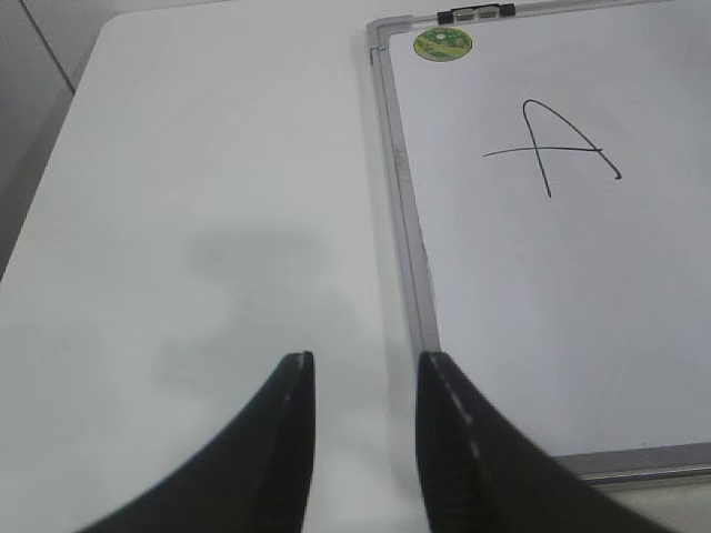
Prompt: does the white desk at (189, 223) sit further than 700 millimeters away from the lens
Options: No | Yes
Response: No

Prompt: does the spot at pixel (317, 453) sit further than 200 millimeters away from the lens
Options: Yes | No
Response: Yes

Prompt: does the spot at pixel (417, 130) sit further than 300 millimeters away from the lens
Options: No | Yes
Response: Yes

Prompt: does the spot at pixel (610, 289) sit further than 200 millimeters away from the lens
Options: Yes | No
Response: Yes

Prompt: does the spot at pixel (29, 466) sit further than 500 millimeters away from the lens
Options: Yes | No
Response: No

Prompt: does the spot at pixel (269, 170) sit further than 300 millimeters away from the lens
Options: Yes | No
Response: Yes

